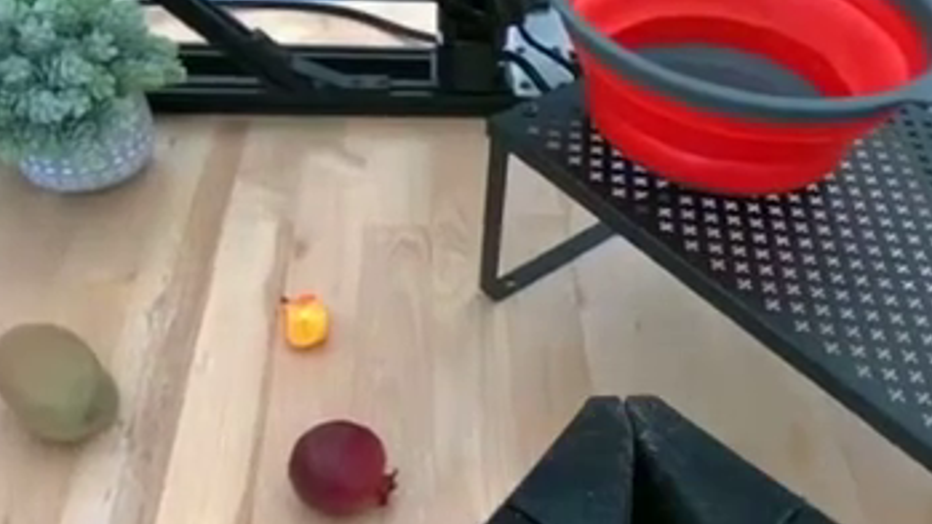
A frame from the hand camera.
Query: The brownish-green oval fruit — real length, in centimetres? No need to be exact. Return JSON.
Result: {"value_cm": 7}
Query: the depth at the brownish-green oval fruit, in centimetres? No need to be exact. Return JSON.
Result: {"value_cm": 44}
